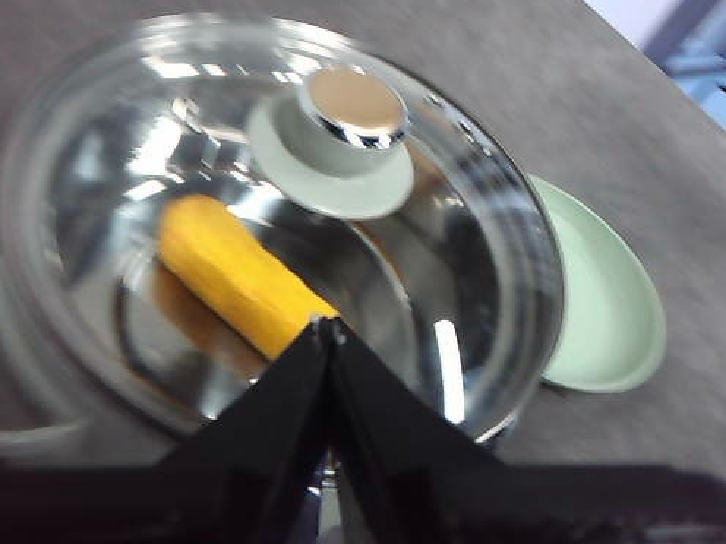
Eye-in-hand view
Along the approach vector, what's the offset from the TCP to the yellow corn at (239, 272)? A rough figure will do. 17 cm.
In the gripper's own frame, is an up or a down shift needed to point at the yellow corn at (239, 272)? Down.
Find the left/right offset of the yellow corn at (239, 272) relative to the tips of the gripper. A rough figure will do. Left by 4 cm.
